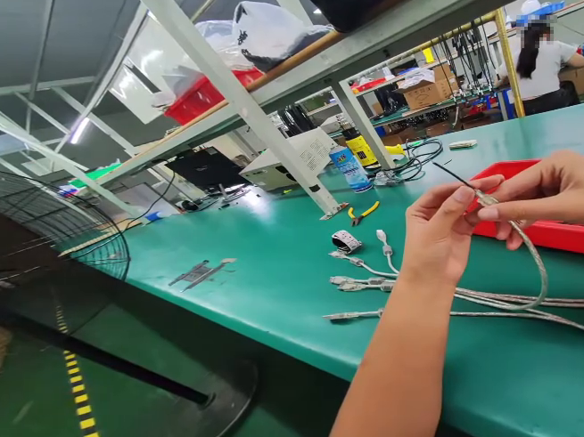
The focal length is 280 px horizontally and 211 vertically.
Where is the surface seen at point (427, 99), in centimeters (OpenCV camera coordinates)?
(139.8, -173.0, 272.0)

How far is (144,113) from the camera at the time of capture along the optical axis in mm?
1735

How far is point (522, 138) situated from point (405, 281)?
1289 mm

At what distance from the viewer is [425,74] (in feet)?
8.489

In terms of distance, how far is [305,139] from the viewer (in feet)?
4.853

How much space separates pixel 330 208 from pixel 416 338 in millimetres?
636

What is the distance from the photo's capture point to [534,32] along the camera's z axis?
152.5cm

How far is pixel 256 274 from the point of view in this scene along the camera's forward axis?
0.694 meters

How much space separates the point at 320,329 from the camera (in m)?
0.404

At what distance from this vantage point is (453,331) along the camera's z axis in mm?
265

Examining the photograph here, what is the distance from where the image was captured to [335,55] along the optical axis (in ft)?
1.565

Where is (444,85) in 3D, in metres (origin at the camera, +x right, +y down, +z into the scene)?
(1.548, -1.911, 2.624)

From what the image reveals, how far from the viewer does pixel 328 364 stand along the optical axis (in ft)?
1.133

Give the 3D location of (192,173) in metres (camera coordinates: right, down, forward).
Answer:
(-0.640, -0.421, 2.380)
